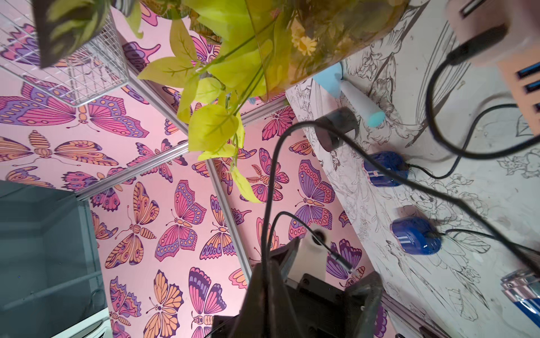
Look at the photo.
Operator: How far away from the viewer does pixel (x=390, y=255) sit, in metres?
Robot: 0.46
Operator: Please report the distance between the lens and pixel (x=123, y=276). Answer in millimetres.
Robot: 746
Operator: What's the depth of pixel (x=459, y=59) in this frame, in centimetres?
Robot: 9
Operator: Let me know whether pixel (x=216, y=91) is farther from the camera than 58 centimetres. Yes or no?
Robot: no
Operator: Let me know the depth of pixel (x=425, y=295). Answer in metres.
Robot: 0.38
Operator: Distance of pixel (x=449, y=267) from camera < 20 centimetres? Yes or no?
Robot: no
